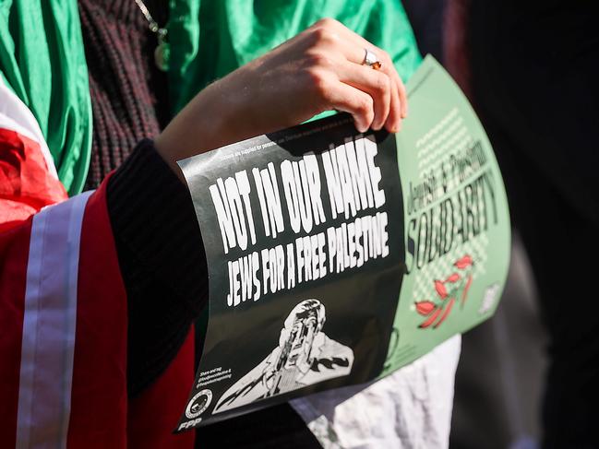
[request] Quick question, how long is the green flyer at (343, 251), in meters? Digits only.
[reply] 0.320
